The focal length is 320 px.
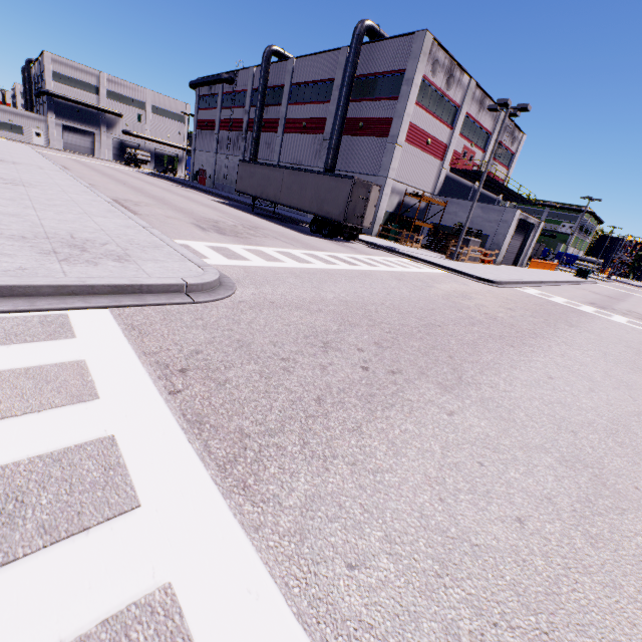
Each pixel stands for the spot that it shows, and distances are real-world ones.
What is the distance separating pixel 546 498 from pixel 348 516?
2214mm

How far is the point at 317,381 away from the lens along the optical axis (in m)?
4.41

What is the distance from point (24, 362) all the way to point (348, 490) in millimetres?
3649

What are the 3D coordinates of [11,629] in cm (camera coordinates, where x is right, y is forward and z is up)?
(-155, 161, -154)

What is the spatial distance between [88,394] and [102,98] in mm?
83072

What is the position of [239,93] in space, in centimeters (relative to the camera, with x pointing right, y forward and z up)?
(-1071, 4206, 2977)

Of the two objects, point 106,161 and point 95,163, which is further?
point 106,161

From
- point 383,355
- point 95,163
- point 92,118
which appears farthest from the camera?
point 92,118

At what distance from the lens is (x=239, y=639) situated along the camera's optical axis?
69.3 inches

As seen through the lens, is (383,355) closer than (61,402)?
No

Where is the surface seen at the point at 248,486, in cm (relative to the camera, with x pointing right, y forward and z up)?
(-60, 266, -137)

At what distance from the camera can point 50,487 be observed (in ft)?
7.54

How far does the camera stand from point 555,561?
8.66 feet

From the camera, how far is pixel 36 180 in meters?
14.8

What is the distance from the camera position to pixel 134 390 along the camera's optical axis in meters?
3.43

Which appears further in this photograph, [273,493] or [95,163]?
[95,163]

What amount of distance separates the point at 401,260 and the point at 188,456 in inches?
719

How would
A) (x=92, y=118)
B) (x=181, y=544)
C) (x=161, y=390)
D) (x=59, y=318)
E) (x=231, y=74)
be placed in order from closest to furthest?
1. (x=181, y=544)
2. (x=161, y=390)
3. (x=59, y=318)
4. (x=231, y=74)
5. (x=92, y=118)

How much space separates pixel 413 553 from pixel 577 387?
5.87 meters

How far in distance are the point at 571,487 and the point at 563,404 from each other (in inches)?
94.2

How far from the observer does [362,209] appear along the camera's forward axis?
20266 millimetres

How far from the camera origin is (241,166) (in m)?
29.3

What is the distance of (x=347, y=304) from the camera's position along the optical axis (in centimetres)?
819
